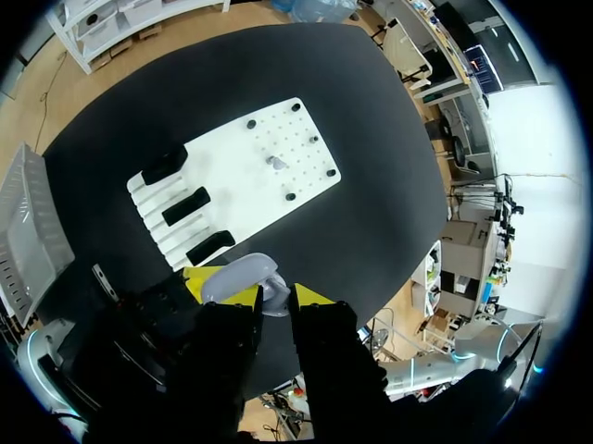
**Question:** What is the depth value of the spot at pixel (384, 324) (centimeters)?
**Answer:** About 136.2 cm.

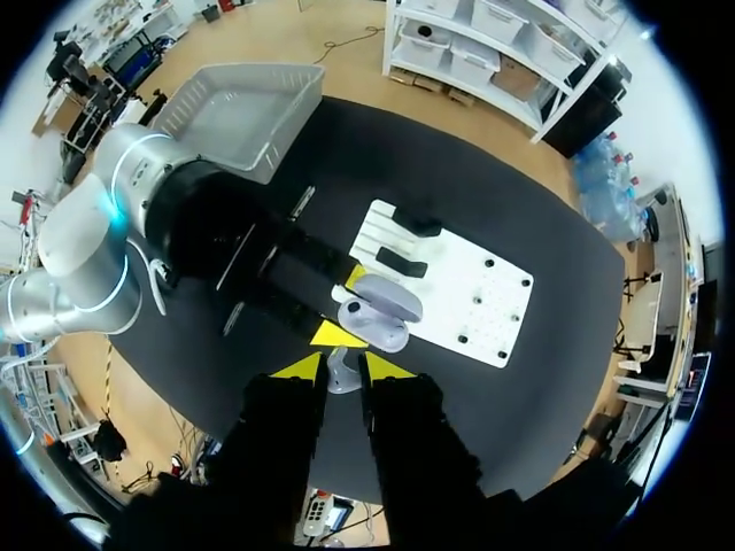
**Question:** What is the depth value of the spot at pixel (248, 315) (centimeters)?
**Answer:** About 33.2 cm.

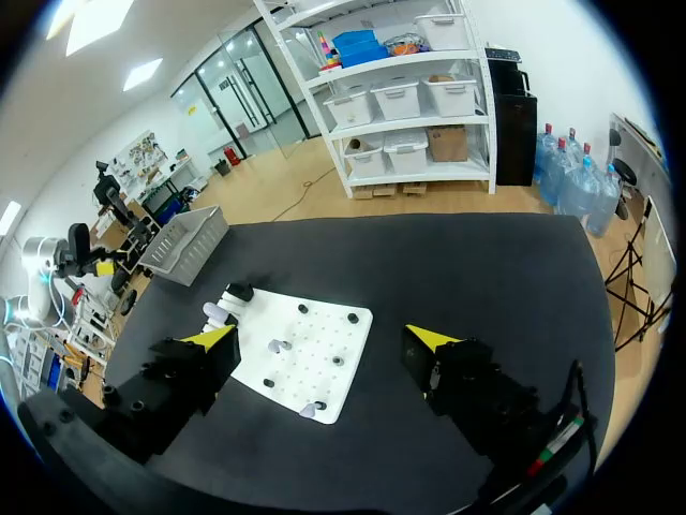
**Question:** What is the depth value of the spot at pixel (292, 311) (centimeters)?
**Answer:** About 33.4 cm.

